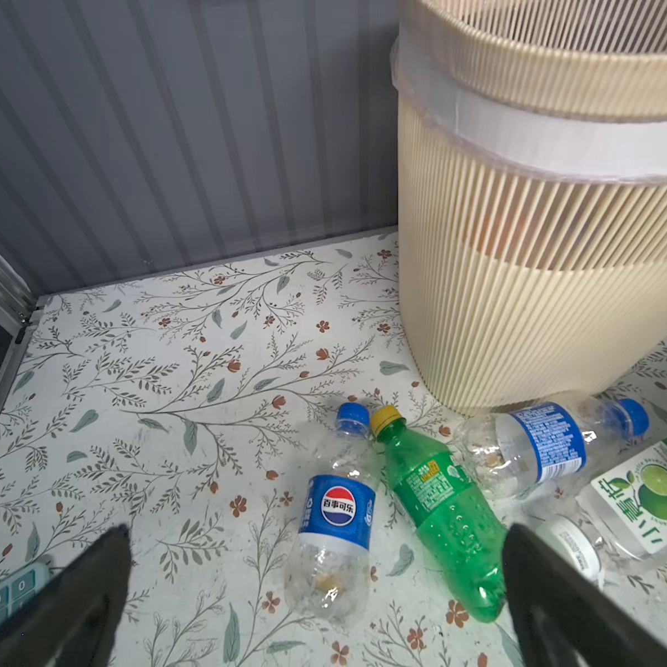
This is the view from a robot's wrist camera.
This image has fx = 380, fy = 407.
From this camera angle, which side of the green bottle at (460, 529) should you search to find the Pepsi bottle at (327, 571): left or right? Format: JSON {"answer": "left"}
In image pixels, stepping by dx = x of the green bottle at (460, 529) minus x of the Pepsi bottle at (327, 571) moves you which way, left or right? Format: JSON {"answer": "right"}
